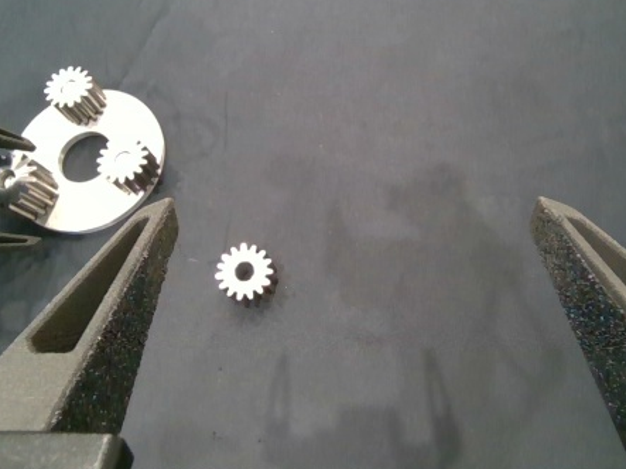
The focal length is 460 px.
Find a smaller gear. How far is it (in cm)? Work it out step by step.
Location: (74, 93)
Endpoints: (60, 110), (92, 78)
Size in the image = sqrt((92 - 60)^2 + (110 - 78)^2) = 45 px
Actual size ≈ 3.8 cm
Depth = focal length * actual size / size in the image = 460 * 3.8 / 45 = 38.8 cm
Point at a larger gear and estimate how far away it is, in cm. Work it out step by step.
Location: (17, 185)
Endpoints: (11, 209), (26, 156)
Size in the image = sqrt((26 - 11)^2 + (209 - 156)^2) = 55 px
Actual size ≈ 4.6 cm
Depth = focal length * actual size / size in the image = 460 * 4.6 / 55 = 38.5 cm
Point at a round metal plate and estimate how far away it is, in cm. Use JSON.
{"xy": [93, 205], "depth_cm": 38.1}
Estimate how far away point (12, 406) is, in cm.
6.8
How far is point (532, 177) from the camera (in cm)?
36.6
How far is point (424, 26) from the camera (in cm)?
42.4
